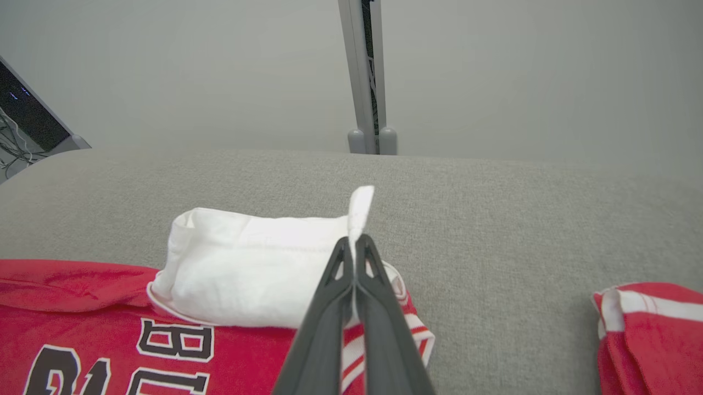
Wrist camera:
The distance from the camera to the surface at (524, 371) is 15.8 centimetres.
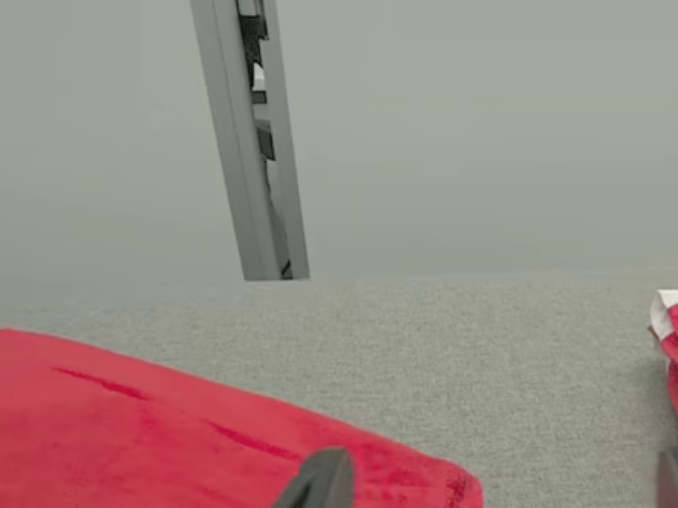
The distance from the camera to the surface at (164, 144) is 77.0 centimetres.
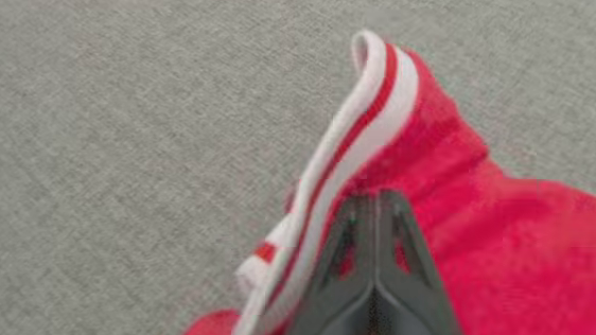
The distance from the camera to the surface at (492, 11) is 18.2 centimetres.
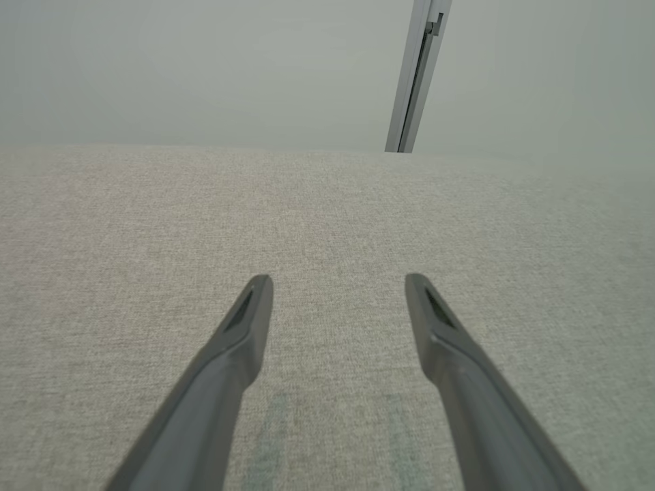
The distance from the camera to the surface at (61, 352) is 14.8 centimetres.
